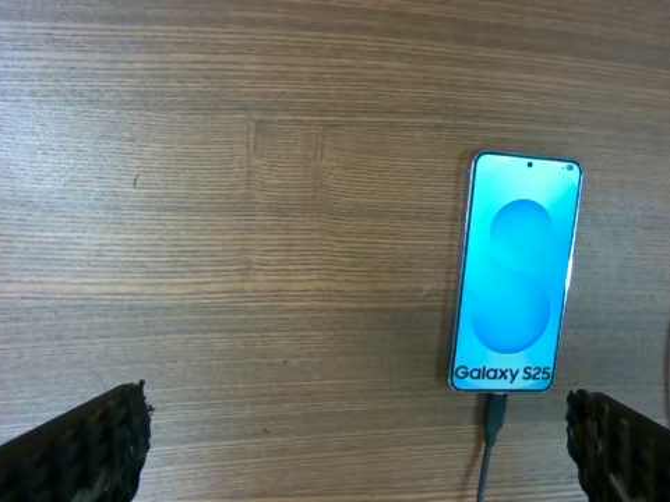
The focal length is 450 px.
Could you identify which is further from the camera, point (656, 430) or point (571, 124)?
point (571, 124)

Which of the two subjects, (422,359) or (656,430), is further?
(422,359)

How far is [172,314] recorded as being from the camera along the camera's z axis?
0.255 meters

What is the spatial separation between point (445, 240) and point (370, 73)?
0.343ft

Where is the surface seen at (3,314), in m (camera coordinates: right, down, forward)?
(-0.171, 0.033, 0.245)

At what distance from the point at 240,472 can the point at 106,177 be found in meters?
0.183

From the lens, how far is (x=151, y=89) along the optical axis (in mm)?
239

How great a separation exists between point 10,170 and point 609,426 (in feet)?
0.900

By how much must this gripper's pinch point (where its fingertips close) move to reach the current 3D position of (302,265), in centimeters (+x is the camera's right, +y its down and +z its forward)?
(-2.4, -2.6, 16.4)

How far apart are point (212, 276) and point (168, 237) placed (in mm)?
31

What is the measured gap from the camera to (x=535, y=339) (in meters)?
0.271

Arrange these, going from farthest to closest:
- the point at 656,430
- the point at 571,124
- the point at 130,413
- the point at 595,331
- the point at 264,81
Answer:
the point at 595,331
the point at 571,124
the point at 264,81
the point at 130,413
the point at 656,430

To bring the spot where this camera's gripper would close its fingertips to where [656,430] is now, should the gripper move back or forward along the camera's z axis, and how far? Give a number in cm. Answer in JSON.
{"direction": "back", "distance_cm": 2.4}

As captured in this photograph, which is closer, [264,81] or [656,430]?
[656,430]

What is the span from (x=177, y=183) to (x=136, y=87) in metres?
0.052

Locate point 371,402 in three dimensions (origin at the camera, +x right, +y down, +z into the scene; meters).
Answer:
(0.023, 0.092, 0.275)

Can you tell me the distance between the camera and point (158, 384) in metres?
0.259

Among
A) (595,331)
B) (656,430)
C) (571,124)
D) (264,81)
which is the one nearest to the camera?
(656,430)

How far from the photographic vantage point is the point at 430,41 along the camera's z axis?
0.250 metres

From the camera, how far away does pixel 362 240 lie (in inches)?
10.26

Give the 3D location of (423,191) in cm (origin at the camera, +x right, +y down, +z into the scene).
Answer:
(5.2, -3.5, 26.1)

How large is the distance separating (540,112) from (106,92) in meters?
0.240

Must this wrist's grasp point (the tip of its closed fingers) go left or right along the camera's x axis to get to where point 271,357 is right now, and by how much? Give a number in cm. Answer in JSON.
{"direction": "left", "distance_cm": 4.2}

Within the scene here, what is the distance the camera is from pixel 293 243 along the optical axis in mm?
257

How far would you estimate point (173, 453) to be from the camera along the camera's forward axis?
26.5cm

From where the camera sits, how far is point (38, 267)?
24.4cm

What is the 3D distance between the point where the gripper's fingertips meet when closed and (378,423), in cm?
19.7
